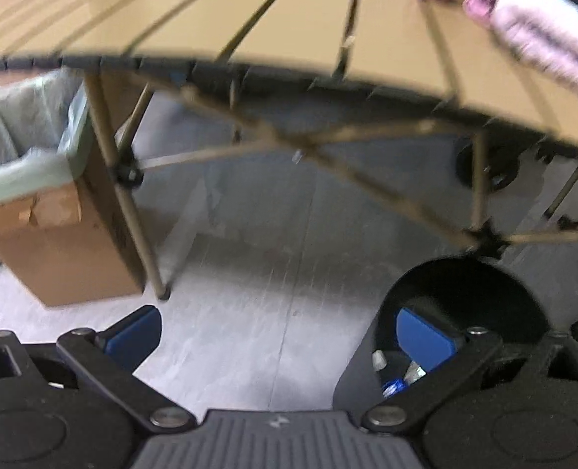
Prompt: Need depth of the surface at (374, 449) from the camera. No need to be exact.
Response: 2 inches

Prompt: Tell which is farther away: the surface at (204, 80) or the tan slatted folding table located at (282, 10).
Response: The tan slatted folding table located at (282, 10)

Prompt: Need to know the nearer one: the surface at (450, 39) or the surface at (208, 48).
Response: The surface at (208, 48)

